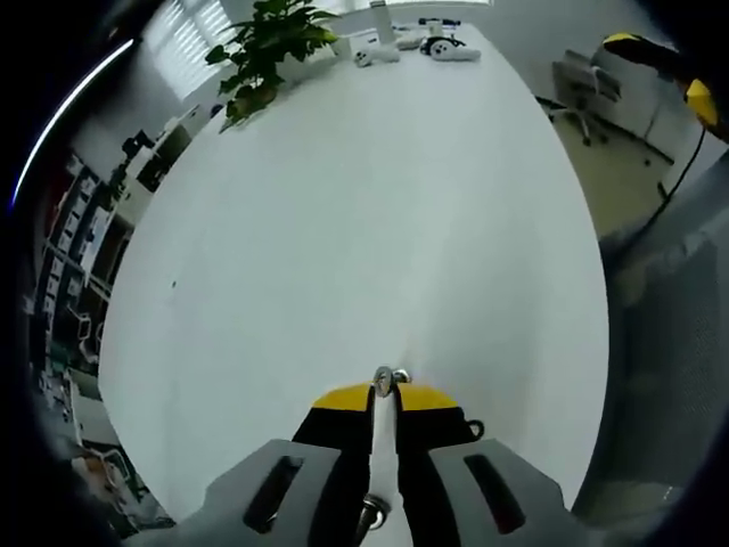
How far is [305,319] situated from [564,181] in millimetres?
343

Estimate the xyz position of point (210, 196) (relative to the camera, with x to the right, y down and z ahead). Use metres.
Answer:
(-0.341, -0.164, 0.376)

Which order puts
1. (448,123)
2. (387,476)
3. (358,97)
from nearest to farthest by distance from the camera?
1. (387,476)
2. (448,123)
3. (358,97)

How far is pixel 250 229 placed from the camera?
11.64 inches

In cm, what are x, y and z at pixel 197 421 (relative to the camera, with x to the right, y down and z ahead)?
(-23.5, 18.5, 20.2)

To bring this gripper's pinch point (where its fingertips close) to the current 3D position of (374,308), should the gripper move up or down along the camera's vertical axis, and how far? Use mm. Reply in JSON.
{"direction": "up", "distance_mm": 24}

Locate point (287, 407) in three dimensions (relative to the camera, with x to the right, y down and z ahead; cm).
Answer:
(-8.7, 12.2, 19.2)

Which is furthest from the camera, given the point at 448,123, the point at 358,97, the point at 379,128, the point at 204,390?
the point at 358,97

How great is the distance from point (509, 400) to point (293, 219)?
0.300m

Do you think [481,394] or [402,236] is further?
[402,236]

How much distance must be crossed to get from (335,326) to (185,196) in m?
0.552

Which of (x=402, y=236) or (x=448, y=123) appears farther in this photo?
(x=448, y=123)

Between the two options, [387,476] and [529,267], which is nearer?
[387,476]

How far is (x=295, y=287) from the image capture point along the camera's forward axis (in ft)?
0.789

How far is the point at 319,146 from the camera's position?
13.24 inches

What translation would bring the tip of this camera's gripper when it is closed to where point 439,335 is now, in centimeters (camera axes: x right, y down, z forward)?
(5.2, -0.3, 6.7)

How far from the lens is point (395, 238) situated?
235 millimetres

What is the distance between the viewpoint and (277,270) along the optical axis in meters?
0.255

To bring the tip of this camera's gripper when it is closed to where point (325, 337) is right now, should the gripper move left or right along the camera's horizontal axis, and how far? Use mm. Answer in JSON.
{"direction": "left", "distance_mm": 47}

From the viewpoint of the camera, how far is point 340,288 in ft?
0.748

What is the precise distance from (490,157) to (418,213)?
5.15 inches

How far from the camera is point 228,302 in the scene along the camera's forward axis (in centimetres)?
25.6

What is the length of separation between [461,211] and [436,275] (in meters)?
0.077

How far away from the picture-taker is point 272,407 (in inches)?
7.68

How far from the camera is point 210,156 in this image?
0.483 meters

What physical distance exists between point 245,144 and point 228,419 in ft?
1.783

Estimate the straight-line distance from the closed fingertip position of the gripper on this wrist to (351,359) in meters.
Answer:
0.081
